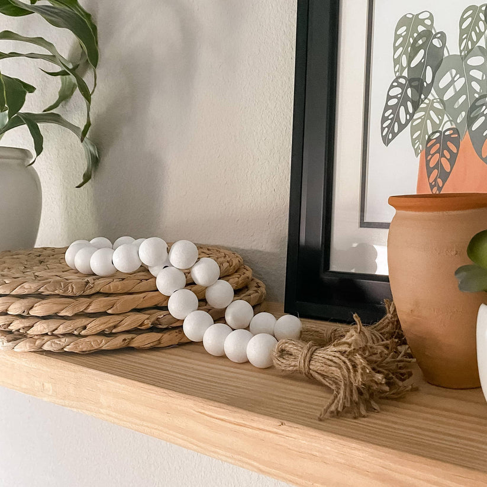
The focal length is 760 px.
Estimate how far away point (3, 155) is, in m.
0.772
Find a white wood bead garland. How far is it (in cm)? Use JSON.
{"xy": [185, 301], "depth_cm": 59.0}
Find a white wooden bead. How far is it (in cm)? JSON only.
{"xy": [237, 345], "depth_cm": 55.6}
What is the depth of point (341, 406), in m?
0.464
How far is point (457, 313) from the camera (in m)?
0.483
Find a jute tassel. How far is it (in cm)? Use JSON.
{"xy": [352, 363], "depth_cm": 48.2}
